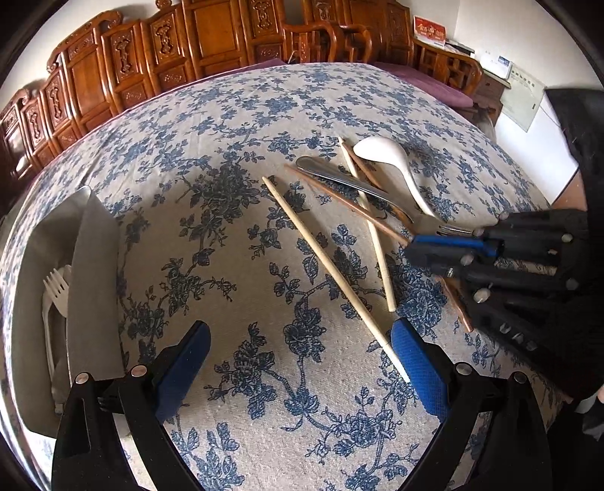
What's the camera's distance to point <230, 178>, in cm? Answer: Approx. 20.4 centimeters.
Please tell me the depth of point <321, 392> as seen from the camera. (Unit: cm) Answer: Approx. 11.5 centimeters.
Along the viewing direction, how far away is point <454, 245>, in cm? Answer: Approx. 11.7 centimeters.
Depth reading at point <223, 446>, in cm? Answer: Approx. 9.6 centimeters.
I'd like the distance from the camera to point <288, 260>. (Unit: cm) Answer: Approx. 15.8 centimeters.
Identify the one closer to the camera: point <254, 187> or point <294, 237>. Answer: Point <294, 237>.
Measure point <294, 237> to point <321, 392>, straight line. (Unit: cm) Answer: Approx. 10.6 centimeters.
